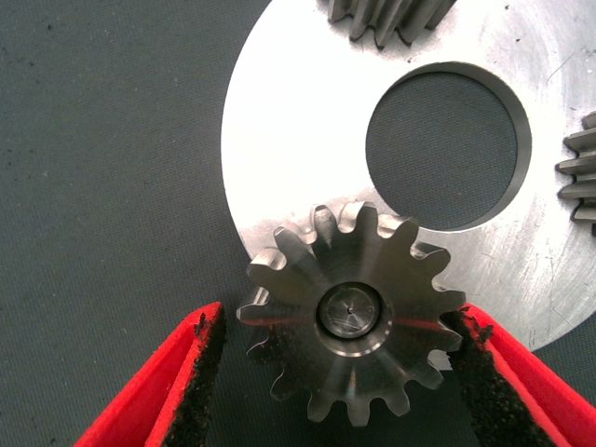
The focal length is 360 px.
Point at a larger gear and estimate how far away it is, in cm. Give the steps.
Pixel: (348, 304)
Edge pixels: (313, 213), (388, 407)
Apparent size = √((388 − 313)² + (407 − 213)²) = 208 px
Real size ≈ 4.8 cm
Distance from the camera = focal length × real size / apparent size = 360 × 4.8 / 208 = 8.3 cm
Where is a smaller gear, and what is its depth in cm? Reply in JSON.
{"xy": [578, 139], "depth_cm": 10.3}
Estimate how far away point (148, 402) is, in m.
0.068
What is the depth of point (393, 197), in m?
0.114
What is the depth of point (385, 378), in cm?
8.0
